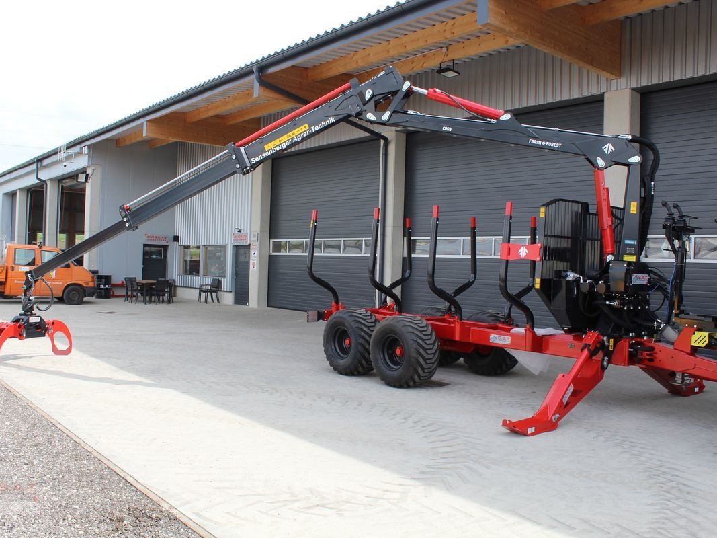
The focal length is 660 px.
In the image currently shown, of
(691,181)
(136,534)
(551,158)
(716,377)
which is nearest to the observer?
(136,534)

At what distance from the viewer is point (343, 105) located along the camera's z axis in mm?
8358

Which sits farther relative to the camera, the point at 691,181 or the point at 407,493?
the point at 691,181

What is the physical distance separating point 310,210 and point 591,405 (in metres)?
12.5

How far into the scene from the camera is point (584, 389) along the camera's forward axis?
6548mm

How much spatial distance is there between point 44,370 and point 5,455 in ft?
12.3

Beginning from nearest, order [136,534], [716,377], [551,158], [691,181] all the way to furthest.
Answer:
[136,534] < [716,377] < [691,181] < [551,158]

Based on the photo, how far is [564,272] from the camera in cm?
709

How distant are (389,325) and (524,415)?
1.94 meters

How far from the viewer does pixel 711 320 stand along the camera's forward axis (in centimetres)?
770

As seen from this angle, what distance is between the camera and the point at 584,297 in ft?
23.1

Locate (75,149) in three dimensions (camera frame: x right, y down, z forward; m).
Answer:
(-10.49, -4.42, 24.37)

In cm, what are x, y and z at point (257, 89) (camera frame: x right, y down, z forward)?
(-215, -383, 1404)

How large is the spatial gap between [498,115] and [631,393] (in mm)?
3750

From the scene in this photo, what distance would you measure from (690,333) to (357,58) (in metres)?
8.94

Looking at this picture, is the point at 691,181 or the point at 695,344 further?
the point at 691,181

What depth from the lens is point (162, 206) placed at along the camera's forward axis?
8780 millimetres

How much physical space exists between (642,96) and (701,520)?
8649 mm

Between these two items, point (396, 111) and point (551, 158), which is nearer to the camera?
point (396, 111)

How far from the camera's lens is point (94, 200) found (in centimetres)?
2351

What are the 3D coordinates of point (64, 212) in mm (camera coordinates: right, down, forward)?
(-17848, -3451, 39932)

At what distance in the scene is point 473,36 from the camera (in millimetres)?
12028

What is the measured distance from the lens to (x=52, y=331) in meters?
9.33
